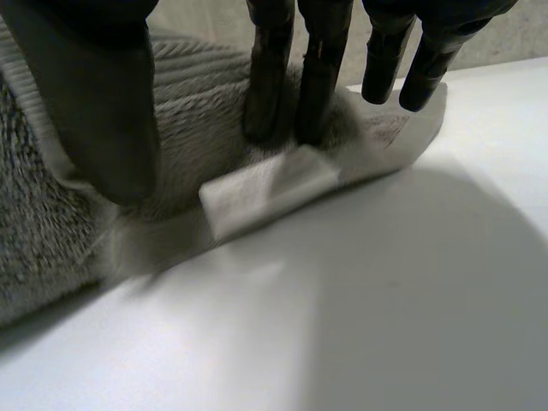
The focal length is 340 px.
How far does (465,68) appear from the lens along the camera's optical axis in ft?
1.881

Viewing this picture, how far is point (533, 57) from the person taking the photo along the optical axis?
54.8 centimetres

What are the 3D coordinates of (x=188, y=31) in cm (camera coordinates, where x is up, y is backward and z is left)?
(34.0, -66.4, 16.3)

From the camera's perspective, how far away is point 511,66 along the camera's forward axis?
52.9 cm

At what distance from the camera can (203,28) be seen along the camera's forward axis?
0.653m

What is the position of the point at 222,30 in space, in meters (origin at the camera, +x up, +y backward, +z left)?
(0.332, -0.646, 0.094)

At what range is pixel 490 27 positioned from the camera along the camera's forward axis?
1.794 ft

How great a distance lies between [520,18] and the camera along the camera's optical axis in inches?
20.98

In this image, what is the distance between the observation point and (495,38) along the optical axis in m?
0.551

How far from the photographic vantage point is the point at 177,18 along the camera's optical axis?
654mm

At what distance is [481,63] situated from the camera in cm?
56.9
